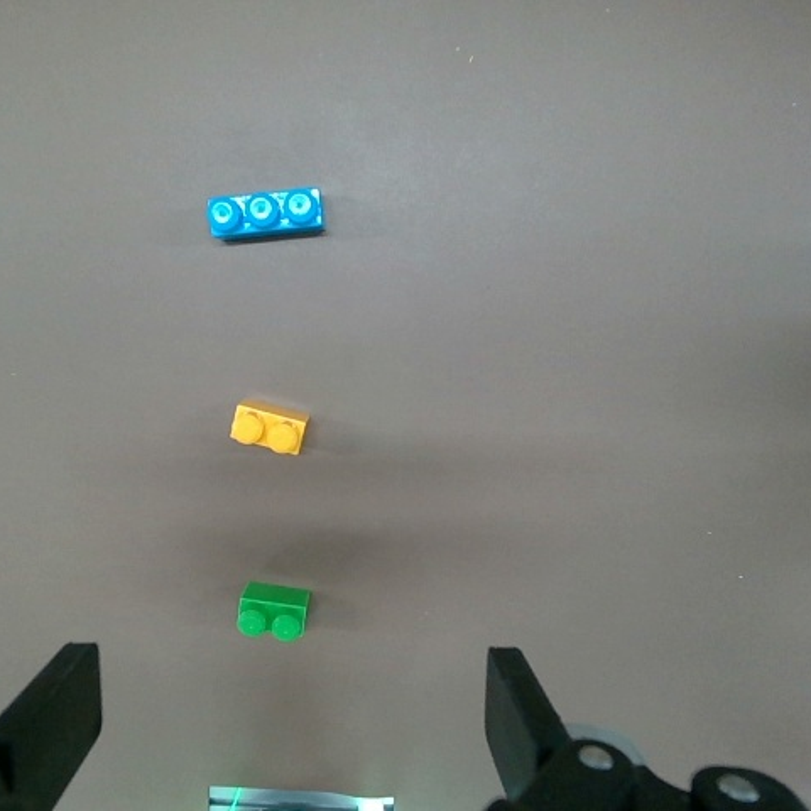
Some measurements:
Q1. If you measured the block @ <255, 215> with a tape, what would you get along its longest side?
A1. ~9.3 cm

Q2. Give your best guess for how wide the block @ <255, 215> is.
A2. ~3.6 cm

Q3. What's the span of the green brick along its longest direction?
A3. ~6.3 cm

